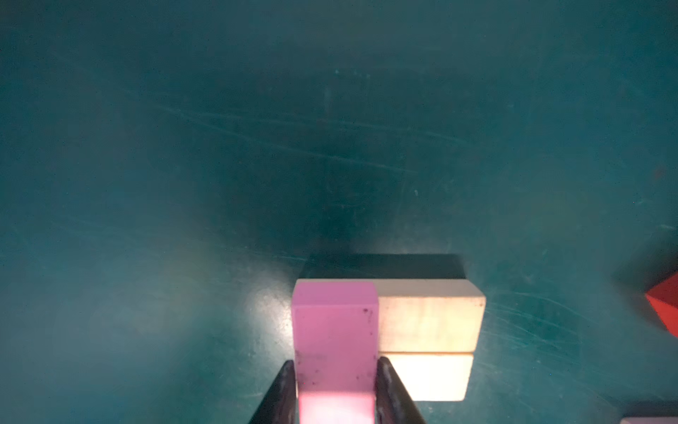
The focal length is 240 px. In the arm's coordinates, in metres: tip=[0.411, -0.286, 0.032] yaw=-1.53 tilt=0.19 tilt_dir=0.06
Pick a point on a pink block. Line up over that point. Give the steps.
Pink block: pixel (335, 330)
Going straight down, the gripper lands at: (333, 366)
Gap right in the picture ≈ 0.001 m
Gap up in the picture ≈ 0.021 m
Picture right, in the arm's axes = (cos(yaw), sin(yaw)) = (cos(-1.53), sin(-1.53)) = (0.041, -0.999)
Picture up, in the arm's axes = (-sin(yaw), cos(yaw)) = (0.999, 0.041)
Move = gap right * picture right + gap up * picture up = 0.001 * (0.041, -0.999) + 0.021 * (0.999, 0.041) = (0.021, 0.000) m
Target = tip + move = (0.411, -0.286) + (0.021, 0.000) = (0.432, -0.286) m
Distance to move = sqrt(0.021^2 + 0.000^2) = 0.021 m
Lined up already (within 0.02 m)? 0.021 >= 0.02, so no
